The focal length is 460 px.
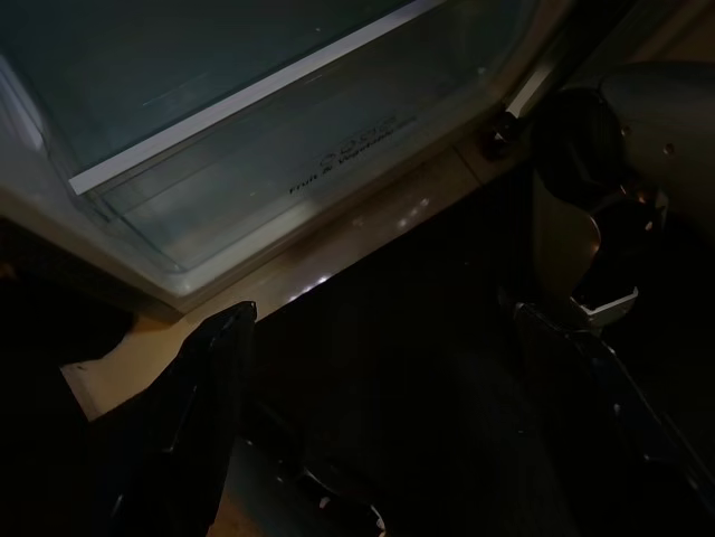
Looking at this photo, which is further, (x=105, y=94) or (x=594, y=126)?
(x=105, y=94)

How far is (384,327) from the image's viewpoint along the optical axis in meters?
0.537

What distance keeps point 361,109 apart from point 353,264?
212mm

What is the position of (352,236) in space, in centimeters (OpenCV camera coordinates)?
(-1.4, -3.3, 56.5)

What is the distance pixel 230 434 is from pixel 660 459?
73 mm

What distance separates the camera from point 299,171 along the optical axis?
16.80 inches

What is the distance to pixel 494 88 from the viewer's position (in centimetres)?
53.9

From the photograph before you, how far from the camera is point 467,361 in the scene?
53.6 centimetres

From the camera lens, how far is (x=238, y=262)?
0.466 meters

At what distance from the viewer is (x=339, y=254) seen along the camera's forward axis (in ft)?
1.825

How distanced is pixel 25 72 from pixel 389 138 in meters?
0.318

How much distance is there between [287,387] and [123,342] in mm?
186

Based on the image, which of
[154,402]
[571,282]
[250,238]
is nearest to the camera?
[154,402]

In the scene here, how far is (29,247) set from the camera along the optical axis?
0.227 meters

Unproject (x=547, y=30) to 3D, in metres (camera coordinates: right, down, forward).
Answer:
(0.186, -0.234, 0.457)

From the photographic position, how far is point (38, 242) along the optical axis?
227 millimetres

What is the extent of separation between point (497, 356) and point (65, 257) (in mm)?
452

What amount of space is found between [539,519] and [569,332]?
1.675 ft

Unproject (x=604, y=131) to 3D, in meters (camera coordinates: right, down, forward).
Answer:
(0.151, -0.082, 0.282)

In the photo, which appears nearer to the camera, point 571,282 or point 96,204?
point 96,204

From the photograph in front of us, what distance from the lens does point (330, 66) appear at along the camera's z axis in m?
0.297

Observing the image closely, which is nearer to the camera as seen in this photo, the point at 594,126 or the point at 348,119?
the point at 594,126

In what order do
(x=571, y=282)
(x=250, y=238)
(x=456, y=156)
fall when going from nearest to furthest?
(x=571, y=282)
(x=250, y=238)
(x=456, y=156)
